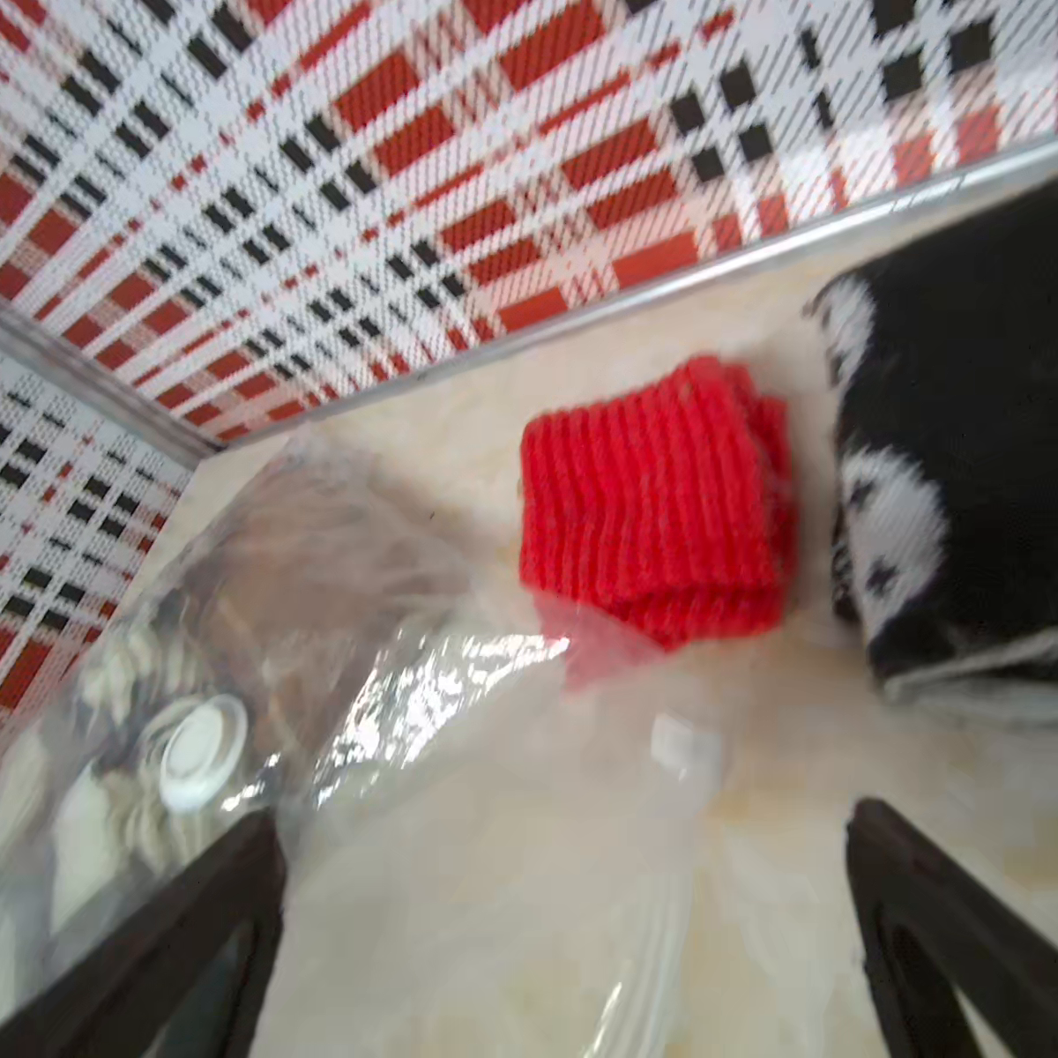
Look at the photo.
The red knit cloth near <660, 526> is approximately 11.7 centimeters in width.
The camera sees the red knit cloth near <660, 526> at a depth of 24.4 centimeters.
